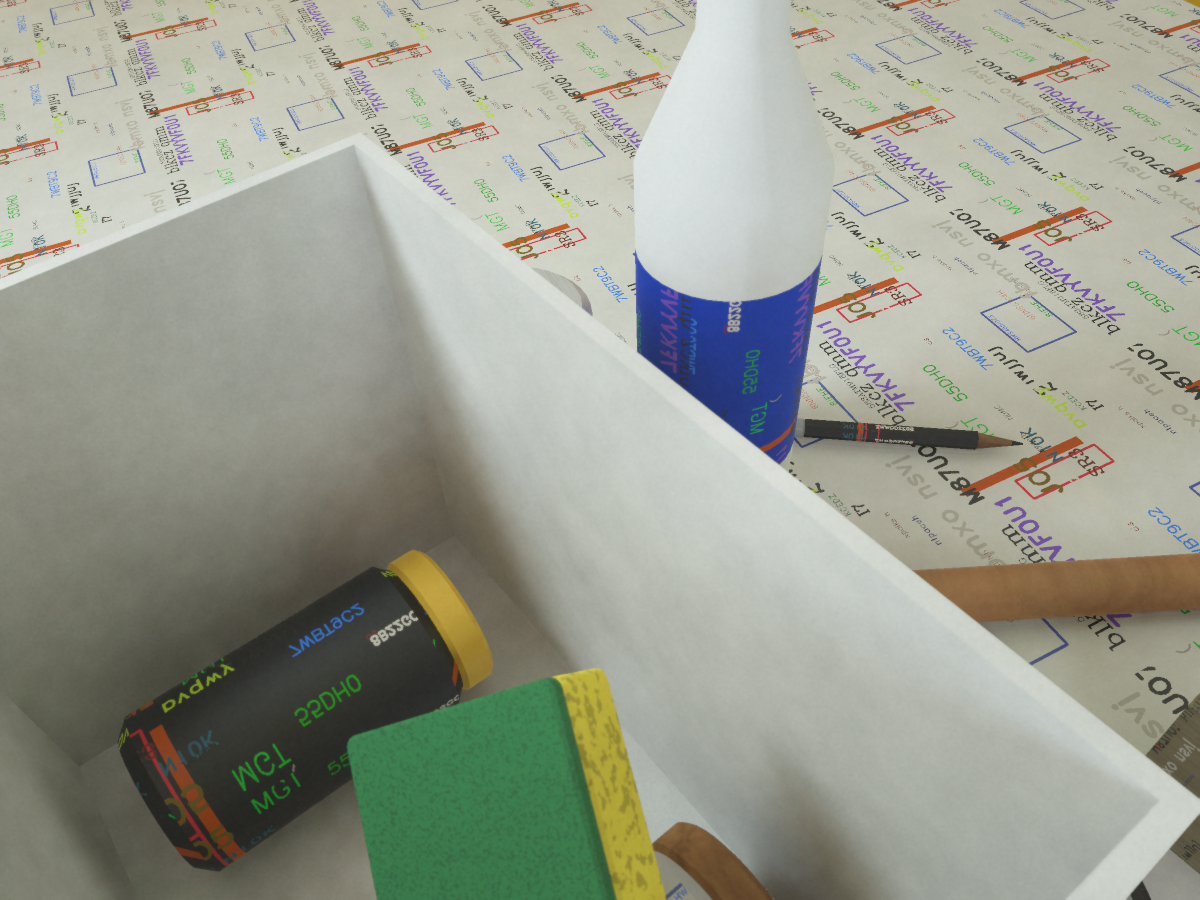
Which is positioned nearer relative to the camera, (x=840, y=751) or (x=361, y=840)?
(x=840, y=751)

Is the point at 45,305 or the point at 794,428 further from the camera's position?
the point at 794,428

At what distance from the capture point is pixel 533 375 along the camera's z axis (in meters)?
0.301

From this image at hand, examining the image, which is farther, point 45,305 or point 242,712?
point 242,712

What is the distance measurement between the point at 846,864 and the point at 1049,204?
51.8cm

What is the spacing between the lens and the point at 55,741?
0.397 m

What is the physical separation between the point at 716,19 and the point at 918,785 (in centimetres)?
23.9

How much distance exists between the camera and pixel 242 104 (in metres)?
0.797

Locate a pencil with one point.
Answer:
(898,434)

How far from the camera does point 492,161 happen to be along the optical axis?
0.723 metres

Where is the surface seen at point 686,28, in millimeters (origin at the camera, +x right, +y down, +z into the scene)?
(76, -369, 853)

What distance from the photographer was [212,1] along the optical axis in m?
0.934

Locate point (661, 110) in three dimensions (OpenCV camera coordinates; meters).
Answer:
(0.022, -0.122, 0.352)

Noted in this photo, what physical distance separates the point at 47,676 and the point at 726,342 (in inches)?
11.54

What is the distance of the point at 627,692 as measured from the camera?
0.386 m

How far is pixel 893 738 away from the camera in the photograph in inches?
9.19

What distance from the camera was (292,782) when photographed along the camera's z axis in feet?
1.172

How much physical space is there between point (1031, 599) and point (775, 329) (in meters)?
0.170
